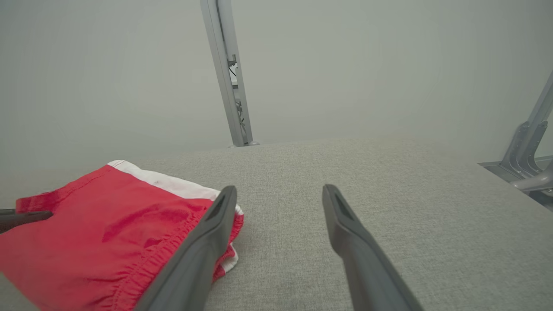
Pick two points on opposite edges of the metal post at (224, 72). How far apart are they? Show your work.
Actual size ≈ 6.8 cm
Opposite edges: (216, 74), (240, 70)
Size in pixels = sqrt((240 - 216)^2 + (74 - 70)^2) = 24 px
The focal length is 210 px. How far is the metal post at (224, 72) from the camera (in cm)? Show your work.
Depth = focal length * actual size / size in pixels = 210 * 6.8 / 24 = 59.5 cm
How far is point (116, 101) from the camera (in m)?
0.62
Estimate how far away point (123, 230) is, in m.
0.19
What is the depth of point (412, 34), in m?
0.56
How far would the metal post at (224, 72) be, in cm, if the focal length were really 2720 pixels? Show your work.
Depth = focal length * actual size / size in pixels = 2720 * 6.8 / 24 = 770.7 cm
